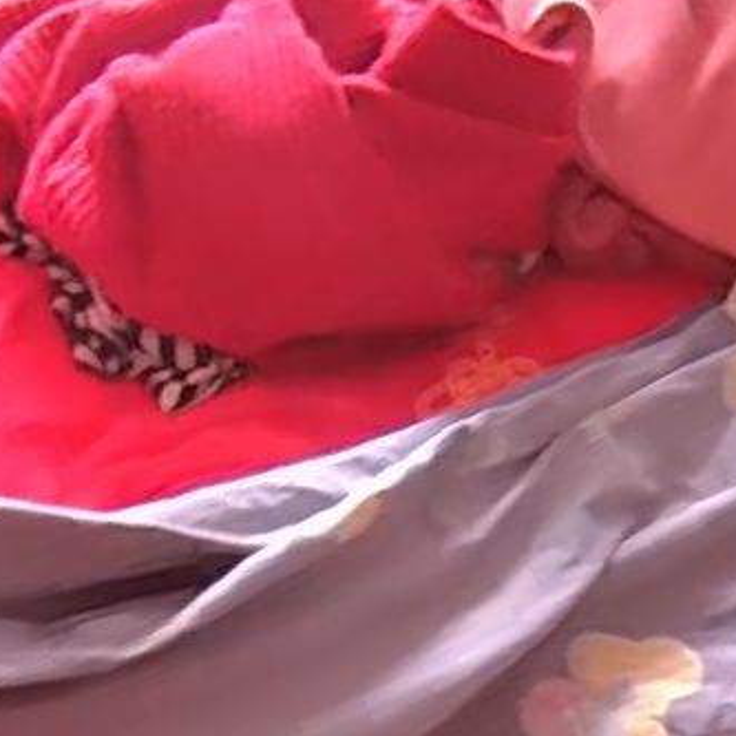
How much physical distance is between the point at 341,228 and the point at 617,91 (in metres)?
0.156

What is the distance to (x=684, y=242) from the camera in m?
0.669

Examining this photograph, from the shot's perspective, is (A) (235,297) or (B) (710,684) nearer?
(B) (710,684)

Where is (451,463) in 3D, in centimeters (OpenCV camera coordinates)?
(3.3, 3.7, 50.8)

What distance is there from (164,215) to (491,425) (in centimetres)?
19.7

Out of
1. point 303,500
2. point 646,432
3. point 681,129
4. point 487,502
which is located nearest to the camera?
point 303,500

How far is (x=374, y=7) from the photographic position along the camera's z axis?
674 mm

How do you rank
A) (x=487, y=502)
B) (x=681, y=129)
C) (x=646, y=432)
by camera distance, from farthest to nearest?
(x=681, y=129) → (x=646, y=432) → (x=487, y=502)

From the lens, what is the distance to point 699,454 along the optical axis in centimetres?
58.5

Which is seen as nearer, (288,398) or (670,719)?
(670,719)

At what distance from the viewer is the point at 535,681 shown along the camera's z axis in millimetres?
511

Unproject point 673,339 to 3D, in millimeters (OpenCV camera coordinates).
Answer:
(144, -14, 620)

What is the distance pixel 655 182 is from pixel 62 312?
12.38 inches

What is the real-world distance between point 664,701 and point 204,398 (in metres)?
0.274

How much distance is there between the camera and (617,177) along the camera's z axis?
2.150 ft

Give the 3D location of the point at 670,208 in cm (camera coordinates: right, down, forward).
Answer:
(15.2, -8.0, 65.9)

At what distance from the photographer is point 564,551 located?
1.699 ft

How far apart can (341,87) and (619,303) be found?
193mm

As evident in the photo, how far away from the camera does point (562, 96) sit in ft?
2.028

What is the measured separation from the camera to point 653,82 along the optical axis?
646 millimetres

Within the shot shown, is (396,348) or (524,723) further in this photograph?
(396,348)

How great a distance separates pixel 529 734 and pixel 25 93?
445 millimetres

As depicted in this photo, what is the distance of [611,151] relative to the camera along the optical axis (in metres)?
0.652
